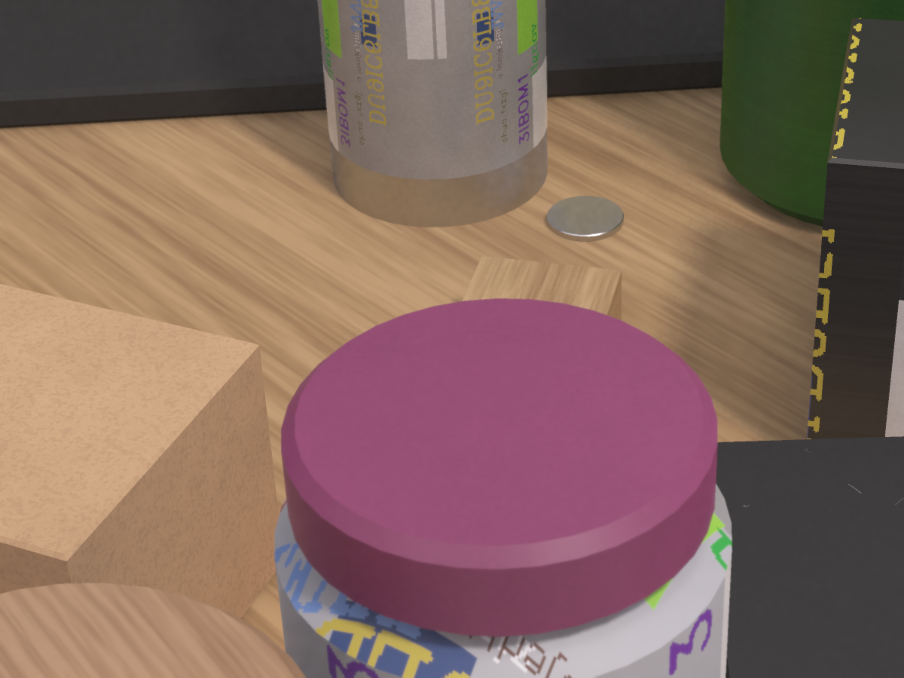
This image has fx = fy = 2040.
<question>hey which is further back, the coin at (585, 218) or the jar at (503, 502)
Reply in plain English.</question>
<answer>It would be the coin.</answer>
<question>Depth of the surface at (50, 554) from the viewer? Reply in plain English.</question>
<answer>Somewhere near 0.357 m.</answer>
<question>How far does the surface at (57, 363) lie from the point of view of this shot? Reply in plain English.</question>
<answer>About 0.404 m.</answer>
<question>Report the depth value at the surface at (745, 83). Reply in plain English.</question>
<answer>Maybe 0.534 m.</answer>
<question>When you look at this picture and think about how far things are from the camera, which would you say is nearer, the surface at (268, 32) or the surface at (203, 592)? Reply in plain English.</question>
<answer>Going with the surface at (203, 592).</answer>
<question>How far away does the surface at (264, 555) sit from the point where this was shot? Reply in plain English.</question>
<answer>Roughly 0.430 m from the viewpoint.</answer>
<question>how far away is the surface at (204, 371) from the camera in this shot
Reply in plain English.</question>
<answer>Maybe 0.400 m.</answer>
